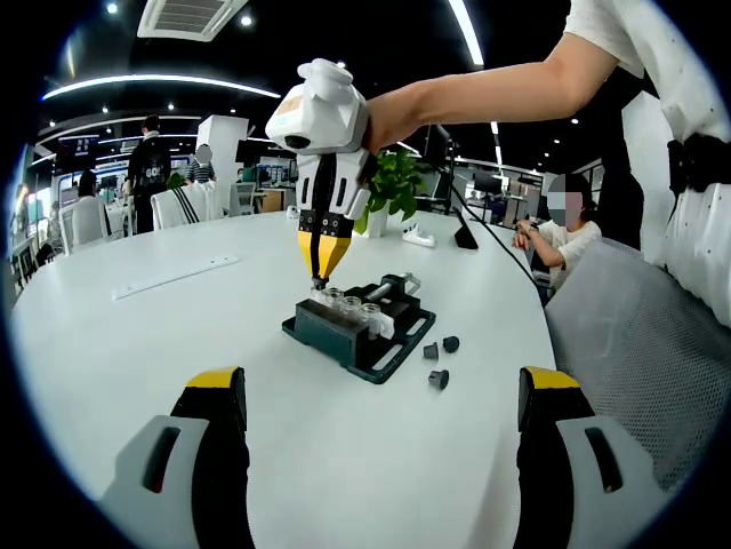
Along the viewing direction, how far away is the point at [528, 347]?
Around 22.5 centimeters.
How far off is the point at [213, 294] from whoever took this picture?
I'd say 27.6 centimeters.
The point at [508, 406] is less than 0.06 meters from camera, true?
no
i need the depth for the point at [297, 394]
Looks like 15.4 centimeters.
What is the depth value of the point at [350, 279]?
37.9 centimeters, roughly.
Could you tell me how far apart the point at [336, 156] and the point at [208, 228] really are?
It's about 69.0 centimeters.
